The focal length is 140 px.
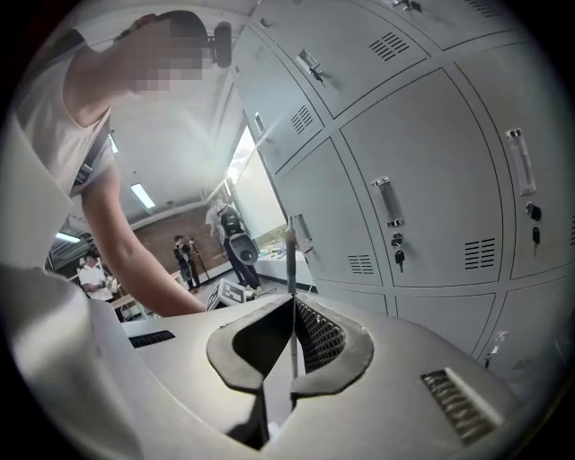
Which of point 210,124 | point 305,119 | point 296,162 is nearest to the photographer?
point 305,119

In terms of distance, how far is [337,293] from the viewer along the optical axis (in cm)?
45.5

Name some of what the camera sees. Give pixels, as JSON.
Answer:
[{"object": "handle", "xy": [290, 261]}]

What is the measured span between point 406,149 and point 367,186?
0.110 m

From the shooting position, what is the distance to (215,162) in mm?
2648

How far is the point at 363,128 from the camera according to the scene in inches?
8.93

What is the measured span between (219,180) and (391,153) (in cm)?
403.5

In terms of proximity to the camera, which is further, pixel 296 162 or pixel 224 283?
pixel 296 162

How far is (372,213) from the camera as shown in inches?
11.14

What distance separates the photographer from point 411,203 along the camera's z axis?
21.2 centimetres

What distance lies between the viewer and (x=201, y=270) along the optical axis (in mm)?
3724

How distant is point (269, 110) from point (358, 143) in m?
0.360

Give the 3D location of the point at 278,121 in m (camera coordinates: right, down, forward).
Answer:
(-0.037, -0.359, 0.387)

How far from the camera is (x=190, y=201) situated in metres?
3.816

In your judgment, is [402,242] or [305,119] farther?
[305,119]

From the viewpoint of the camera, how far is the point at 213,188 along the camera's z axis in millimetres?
3672

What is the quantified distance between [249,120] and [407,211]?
2.207ft

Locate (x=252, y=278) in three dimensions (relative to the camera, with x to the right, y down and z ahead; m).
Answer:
(-0.543, 0.721, 1.832)
